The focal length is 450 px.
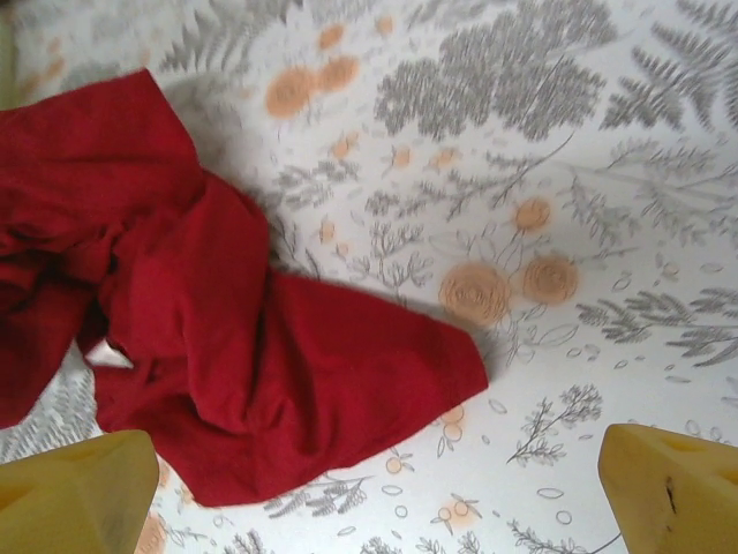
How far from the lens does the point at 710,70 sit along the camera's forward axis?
24.0 cm

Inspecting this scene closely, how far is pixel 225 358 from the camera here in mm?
235

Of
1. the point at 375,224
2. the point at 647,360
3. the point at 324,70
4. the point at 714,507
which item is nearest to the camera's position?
the point at 714,507

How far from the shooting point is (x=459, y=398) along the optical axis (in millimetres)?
226

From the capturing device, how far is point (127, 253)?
28.2cm

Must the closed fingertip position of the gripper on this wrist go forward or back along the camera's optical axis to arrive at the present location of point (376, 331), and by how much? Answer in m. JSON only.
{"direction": "forward", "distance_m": 0.155}

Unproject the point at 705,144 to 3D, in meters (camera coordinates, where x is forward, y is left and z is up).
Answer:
(0.231, -0.173, 0.068)

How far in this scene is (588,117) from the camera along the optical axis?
25.8 cm

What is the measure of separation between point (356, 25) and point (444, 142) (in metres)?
0.14

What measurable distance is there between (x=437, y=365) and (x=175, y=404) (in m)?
0.16

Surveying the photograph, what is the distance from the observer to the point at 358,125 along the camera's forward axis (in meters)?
0.32

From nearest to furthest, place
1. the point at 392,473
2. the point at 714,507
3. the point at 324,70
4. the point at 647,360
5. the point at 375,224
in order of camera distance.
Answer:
the point at 714,507, the point at 647,360, the point at 392,473, the point at 375,224, the point at 324,70

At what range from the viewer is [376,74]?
1.063ft

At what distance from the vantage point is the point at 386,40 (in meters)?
0.33

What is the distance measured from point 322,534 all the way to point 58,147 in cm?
28.2

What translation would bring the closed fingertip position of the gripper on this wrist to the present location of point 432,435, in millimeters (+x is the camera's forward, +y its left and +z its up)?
(146, -31, -49)

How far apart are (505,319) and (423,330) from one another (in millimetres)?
45

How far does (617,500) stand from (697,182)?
0.667 feet

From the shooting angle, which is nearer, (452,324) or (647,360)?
(647,360)

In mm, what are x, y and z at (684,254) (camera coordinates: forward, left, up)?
(220, -154, 11)

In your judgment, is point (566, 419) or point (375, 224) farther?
point (375, 224)

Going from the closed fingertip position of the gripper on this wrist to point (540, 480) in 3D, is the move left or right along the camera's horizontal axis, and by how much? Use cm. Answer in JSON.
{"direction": "right", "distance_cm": 8.0}

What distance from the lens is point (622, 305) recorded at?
224 millimetres

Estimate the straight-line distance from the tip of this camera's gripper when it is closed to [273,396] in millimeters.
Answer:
153

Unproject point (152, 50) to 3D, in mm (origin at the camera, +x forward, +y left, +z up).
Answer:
(437, 216, 222)

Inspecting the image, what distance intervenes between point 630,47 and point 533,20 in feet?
0.21

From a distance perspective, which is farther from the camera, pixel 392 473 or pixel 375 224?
pixel 375 224
